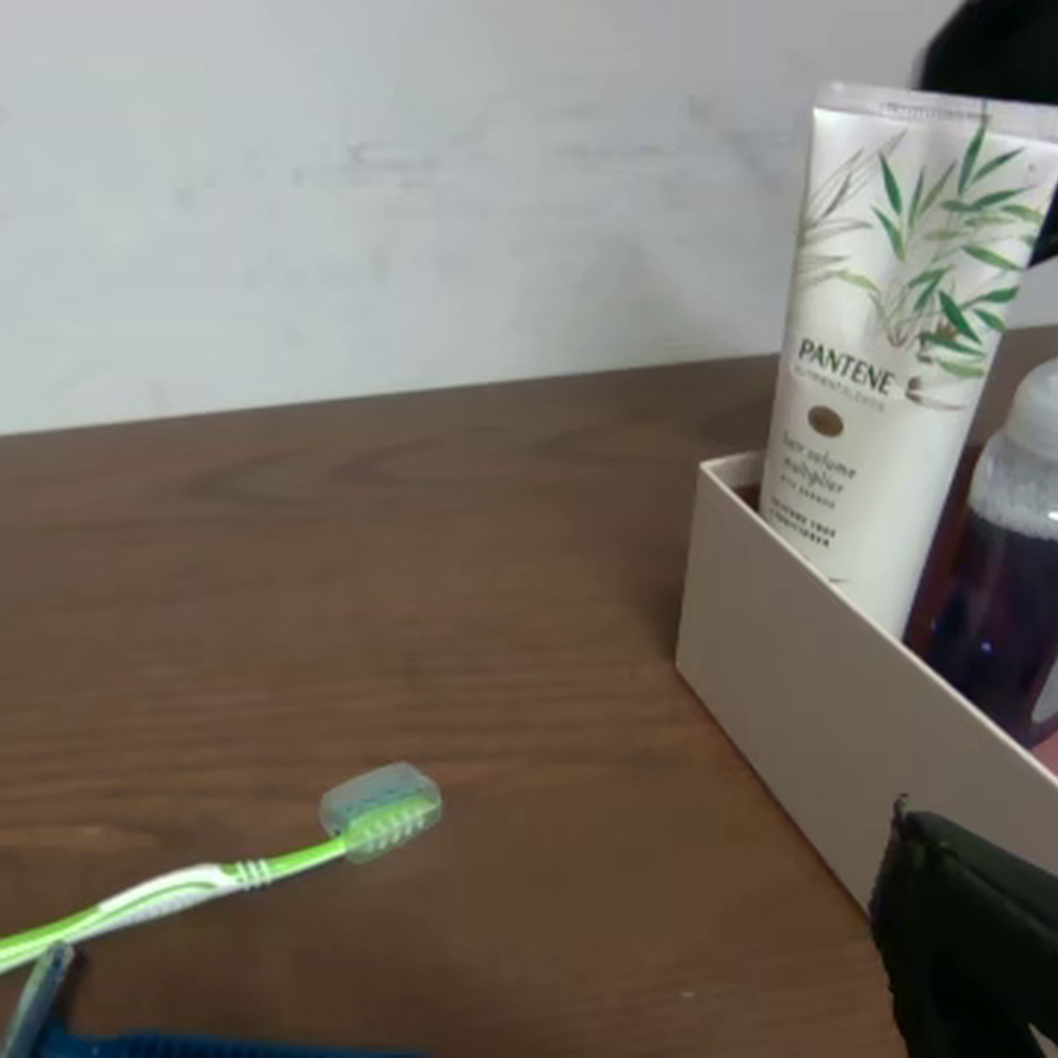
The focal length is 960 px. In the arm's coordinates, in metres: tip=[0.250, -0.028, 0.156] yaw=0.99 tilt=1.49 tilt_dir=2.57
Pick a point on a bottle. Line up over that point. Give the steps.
Bottle: at (1044, 530)
Going straight down, the gripper lands: below the image
Error right in the image: about 0.192 m
Error up in the image: about 0.183 m
Image right, in the arm's axes = (cos(yaw), sin(yaw)) = (cos(0.99), sin(0.99)) = (0.549, 0.836)
Image up, in the arm's axes = (-sin(yaw), cos(yaw)) = (-0.836, 0.549)
Move = error right * image right + error up * image up = 0.192 * (0.549, 0.836) + 0.183 * (-0.836, 0.549) = (-0.048, 0.261) m
New position = tip + move = (0.250, -0.028) + (-0.048, 0.261) = (0.202, 0.233) m
Length of the move = sqrt((-0.048)^2 + 0.261^2) = 0.265 m
Lined up before moving (within 0.02 m)? 0.265 >= 0.02, so no
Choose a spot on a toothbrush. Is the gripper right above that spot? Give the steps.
Toothbrush: at (236, 871)
Going straight down, the gripper lands: below the image
Error right in the image: about -0.057 m
Error up in the image: about 0.137 m
Image right, in the arm's axes = (cos(yaw), sin(yaw)) = (cos(0.99), sin(0.99)) = (0.549, 0.836)
Image up, in the arm's axes = (-sin(yaw), cos(yaw)) = (-0.836, 0.549)
Move = error right * image right + error up * image up = -0.057 * (0.549, 0.836) + 0.137 * (-0.836, 0.549) = (-0.146, 0.028) m
New position = tip + move = (0.250, -0.028) + (-0.146, 0.028) = (0.104, 0.000) m
Length of the move = sqrt((-0.146)^2 + 0.028^2) = 0.149 m
Lined up (within 0.02 m)? 0.149 >= 0.02, so no
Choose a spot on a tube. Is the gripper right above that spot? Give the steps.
Tube: at (897, 324)
Going straight down, the gripper lands: below the image
Error right in the image: about 0.132 m
Error up in the image: about 0.185 m
Image right, in the arm's axes = (cos(yaw), sin(yaw)) = (cos(0.99), sin(0.99)) = (0.549, 0.836)
Image up, in the arm's axes = (-sin(yaw), cos(yaw)) = (-0.836, 0.549)
Move = error right * image right + error up * image up = 0.132 * (0.549, 0.836) + 0.185 * (-0.836, 0.549) = (-0.082, 0.212) m
New position = tip + move = (0.250, -0.028) + (-0.082, 0.212) = (0.168, 0.184) m
Length of the move = sqrt((-0.082)^2 + 0.212^2) = 0.227 m
Lined up (within 0.02 m)? 0.227 >= 0.02, so no
